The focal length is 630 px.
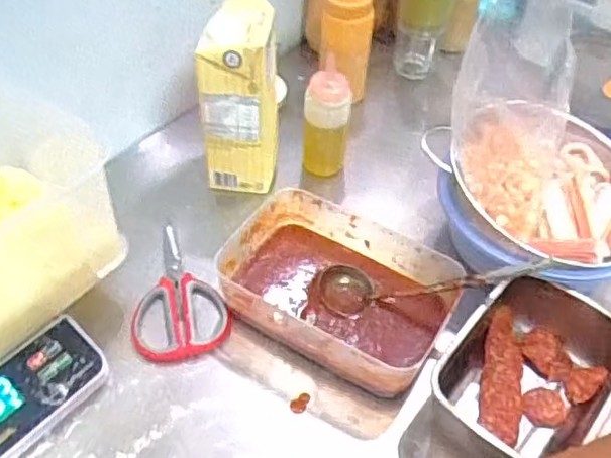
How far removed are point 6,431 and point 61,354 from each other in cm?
7.5

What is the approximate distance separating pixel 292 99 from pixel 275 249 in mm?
277

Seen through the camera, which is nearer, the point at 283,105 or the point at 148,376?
the point at 148,376

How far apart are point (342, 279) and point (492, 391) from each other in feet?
0.578

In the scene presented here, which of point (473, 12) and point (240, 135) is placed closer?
point (240, 135)

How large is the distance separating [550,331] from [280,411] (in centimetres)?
27.4

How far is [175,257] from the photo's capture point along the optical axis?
2.178ft

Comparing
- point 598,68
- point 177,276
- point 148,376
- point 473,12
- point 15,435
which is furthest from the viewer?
point 473,12

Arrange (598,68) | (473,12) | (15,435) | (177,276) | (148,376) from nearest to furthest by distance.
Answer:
(15,435) → (148,376) → (177,276) → (598,68) → (473,12)

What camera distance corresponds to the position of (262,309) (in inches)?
22.96

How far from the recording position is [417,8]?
82.6cm

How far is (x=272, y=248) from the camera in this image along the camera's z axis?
2.269 ft

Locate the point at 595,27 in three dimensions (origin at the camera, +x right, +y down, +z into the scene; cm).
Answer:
(41.2, -28.6, 88.8)

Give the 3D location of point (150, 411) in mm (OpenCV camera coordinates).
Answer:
(-139, 164, 563)

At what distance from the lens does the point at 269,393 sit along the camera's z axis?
1.914 feet

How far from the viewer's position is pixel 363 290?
629 millimetres

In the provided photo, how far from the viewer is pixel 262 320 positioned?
593 millimetres

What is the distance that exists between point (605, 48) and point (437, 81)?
230 millimetres

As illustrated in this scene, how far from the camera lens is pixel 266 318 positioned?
0.589m

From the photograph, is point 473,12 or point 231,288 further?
point 473,12

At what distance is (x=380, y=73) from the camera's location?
90.4 cm

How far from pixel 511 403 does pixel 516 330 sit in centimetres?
8.6

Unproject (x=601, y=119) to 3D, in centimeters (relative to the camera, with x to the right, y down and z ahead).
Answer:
(38.9, -14.4, 82.2)
